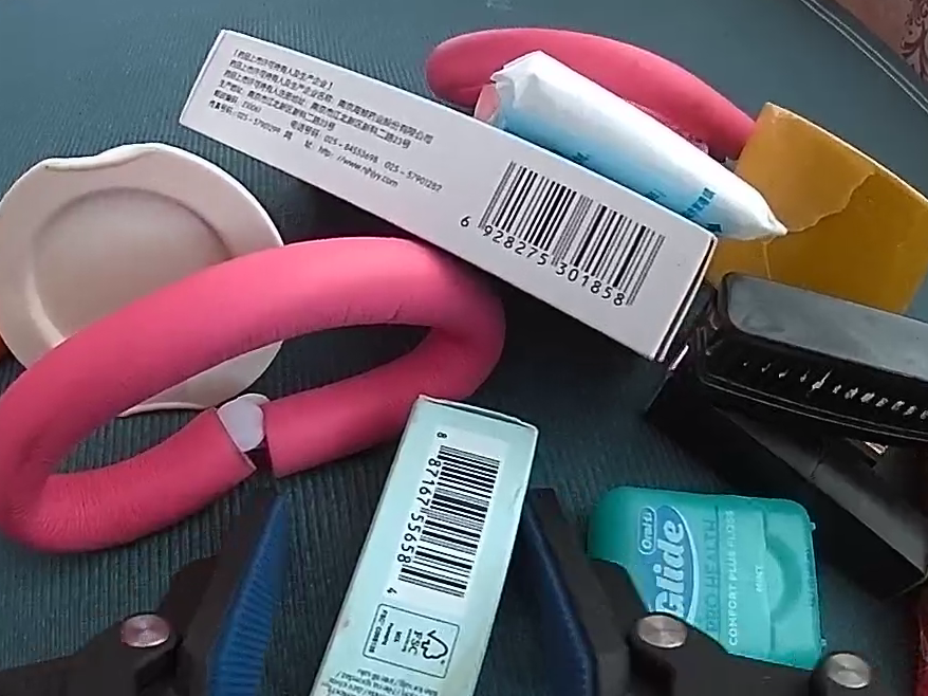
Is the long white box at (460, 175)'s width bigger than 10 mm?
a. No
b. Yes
b.
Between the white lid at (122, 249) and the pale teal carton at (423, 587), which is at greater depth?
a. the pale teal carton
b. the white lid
b.
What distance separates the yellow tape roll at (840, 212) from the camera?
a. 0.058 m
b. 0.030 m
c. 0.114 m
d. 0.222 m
c.
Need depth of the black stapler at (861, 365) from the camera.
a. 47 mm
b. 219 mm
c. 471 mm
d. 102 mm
d.
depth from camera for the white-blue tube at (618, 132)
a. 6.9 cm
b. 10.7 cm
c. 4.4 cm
b.
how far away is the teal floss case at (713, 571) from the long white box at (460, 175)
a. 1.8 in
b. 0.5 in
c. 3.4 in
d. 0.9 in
c.
